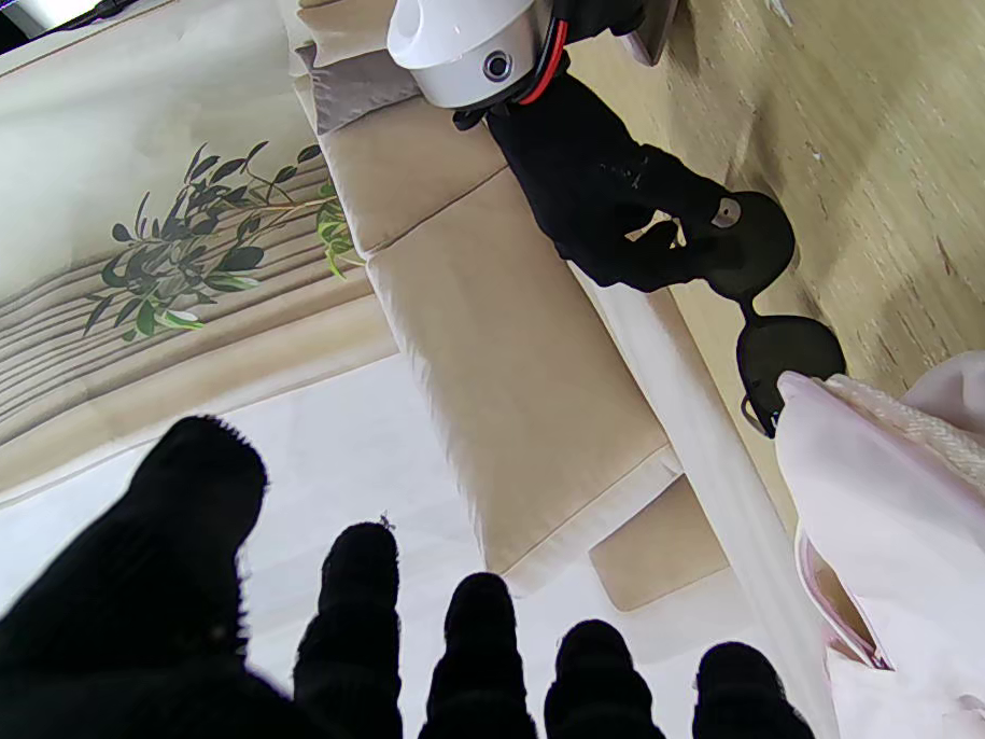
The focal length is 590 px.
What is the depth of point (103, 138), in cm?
77.1
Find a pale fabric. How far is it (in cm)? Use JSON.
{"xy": [662, 551], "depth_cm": 54.7}
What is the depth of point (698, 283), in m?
0.539
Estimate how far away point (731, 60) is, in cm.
33.0
